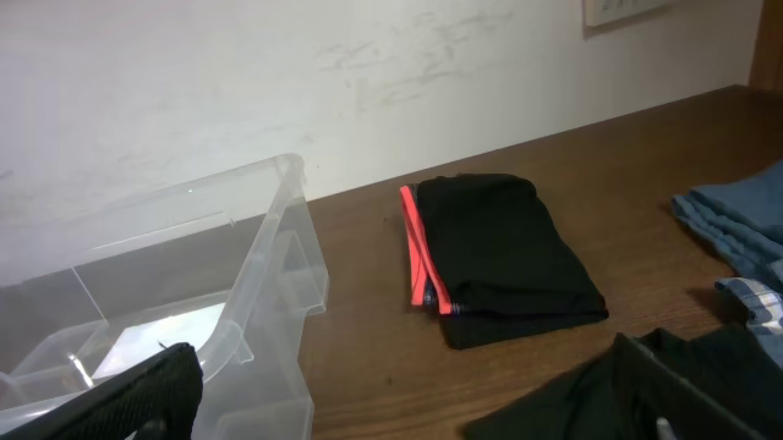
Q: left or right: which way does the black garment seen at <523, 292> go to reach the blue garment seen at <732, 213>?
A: Right
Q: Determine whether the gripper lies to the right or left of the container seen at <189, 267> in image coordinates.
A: Right
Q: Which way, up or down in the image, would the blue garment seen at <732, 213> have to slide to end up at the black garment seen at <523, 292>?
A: Down
